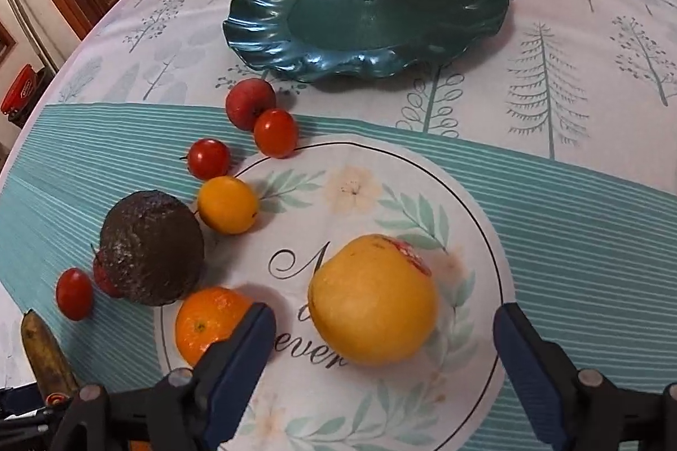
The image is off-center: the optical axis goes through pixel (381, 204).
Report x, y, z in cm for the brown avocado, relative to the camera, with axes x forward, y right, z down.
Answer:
(13.5, -10.8, 1.3)
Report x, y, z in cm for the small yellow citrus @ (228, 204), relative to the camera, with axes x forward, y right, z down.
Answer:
(16.8, -8.2, -0.5)
